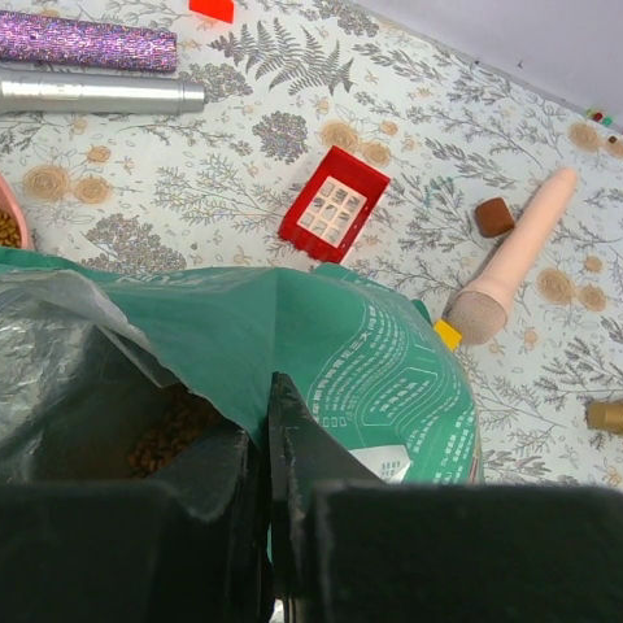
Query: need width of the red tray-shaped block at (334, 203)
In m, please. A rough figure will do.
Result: 0.07 metres
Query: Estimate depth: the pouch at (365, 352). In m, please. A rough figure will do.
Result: 0.18 metres
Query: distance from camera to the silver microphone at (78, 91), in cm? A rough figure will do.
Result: 51 centimetres
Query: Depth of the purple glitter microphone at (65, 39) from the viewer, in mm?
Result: 515 millimetres
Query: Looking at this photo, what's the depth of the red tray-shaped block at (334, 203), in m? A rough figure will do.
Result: 0.54 metres
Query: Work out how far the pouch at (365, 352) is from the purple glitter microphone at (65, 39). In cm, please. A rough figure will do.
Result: 48 centimetres
